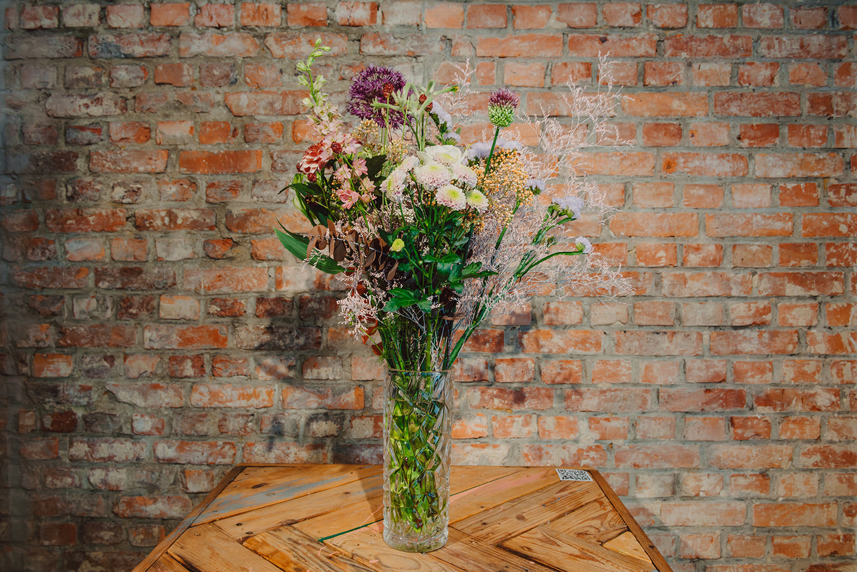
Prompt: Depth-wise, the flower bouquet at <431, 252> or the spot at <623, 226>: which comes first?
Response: flower bouquet at <431, 252>

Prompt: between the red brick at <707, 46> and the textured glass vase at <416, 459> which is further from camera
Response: red brick

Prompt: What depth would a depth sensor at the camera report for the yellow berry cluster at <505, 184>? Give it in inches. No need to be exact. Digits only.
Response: 33

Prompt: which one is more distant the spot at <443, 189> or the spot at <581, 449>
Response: spot at <581, 449>

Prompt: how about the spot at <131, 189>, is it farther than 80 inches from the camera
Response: nope

